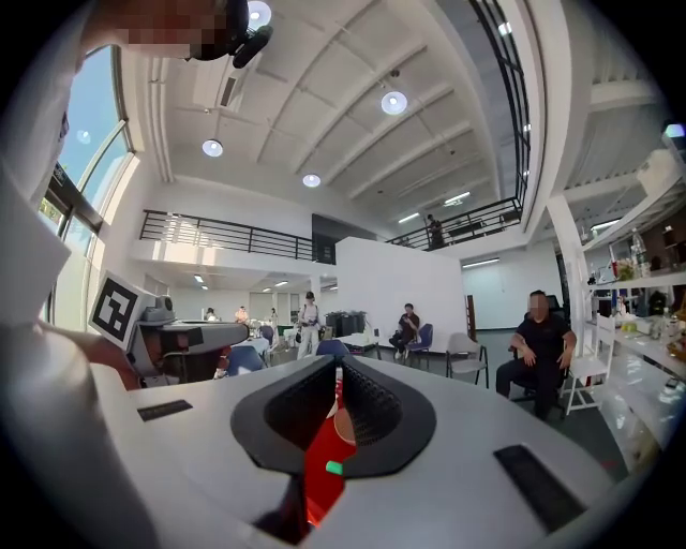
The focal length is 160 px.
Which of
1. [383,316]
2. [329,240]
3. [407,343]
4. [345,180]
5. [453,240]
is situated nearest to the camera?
[407,343]

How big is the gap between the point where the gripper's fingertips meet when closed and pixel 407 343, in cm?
348.6

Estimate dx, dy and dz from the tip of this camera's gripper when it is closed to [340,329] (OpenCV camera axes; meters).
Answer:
(0.023, 1.437, 4.306)

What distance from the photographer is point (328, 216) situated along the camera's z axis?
5973mm

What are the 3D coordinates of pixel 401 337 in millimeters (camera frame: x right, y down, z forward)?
(1313, 1296, 3221)

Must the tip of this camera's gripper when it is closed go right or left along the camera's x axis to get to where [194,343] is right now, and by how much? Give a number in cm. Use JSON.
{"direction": "left", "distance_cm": 16.4}

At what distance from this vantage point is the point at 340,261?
5.54 m

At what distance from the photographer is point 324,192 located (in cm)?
592.1

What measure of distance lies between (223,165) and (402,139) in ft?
18.47

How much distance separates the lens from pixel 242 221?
414.1cm

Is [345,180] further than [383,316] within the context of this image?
Yes

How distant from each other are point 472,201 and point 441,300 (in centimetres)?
633.2

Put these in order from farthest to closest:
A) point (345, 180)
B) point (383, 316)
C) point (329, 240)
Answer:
point (329, 240) → point (345, 180) → point (383, 316)

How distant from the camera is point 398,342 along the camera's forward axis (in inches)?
123.59

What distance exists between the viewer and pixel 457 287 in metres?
2.96

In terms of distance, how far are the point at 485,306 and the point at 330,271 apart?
5.13m

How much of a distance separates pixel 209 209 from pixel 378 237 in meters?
7.04

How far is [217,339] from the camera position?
16.7 cm

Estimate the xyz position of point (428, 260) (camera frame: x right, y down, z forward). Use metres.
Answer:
(2.015, -0.375, 3.423)

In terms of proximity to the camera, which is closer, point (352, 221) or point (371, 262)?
point (371, 262)

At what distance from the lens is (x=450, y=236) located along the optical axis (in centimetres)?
452.6

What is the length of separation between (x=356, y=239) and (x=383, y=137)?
11.413 ft

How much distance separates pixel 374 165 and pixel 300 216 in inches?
130.23

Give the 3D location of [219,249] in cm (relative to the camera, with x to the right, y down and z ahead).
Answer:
(-306.8, -69.4, 355.8)

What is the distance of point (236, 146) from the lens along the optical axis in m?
3.62

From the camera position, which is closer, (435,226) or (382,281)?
(382,281)

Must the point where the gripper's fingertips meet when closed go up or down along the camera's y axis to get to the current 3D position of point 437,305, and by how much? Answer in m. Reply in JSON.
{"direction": "down", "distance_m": 0.569}
